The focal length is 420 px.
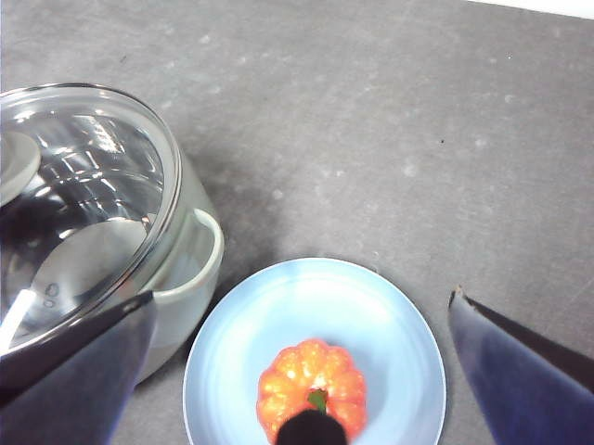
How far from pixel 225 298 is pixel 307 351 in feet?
0.315

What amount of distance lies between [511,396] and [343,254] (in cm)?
30.2

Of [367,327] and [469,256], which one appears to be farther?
[469,256]

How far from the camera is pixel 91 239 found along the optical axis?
404 mm

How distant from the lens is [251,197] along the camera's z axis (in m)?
0.445

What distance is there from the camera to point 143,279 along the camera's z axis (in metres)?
0.262

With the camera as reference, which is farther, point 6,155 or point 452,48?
point 452,48

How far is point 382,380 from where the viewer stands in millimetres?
334

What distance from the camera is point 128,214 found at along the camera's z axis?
41.5 centimetres

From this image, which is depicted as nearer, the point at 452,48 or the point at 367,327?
the point at 367,327

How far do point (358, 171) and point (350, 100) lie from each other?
0.368ft

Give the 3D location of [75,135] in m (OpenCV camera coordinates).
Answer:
(-0.198, -0.074, 0.363)

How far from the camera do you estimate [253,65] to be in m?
0.564

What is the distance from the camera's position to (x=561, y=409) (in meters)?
0.083

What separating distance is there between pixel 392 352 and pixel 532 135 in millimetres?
291

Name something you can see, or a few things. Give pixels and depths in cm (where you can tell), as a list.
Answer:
- lidded steamer [190,270]
- plate [372,316]: 35.9 cm
- pumpkin [310,389]: 28.3 cm

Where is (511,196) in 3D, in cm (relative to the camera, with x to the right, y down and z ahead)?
(20.7, -2.5, 42.0)

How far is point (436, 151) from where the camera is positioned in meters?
0.459
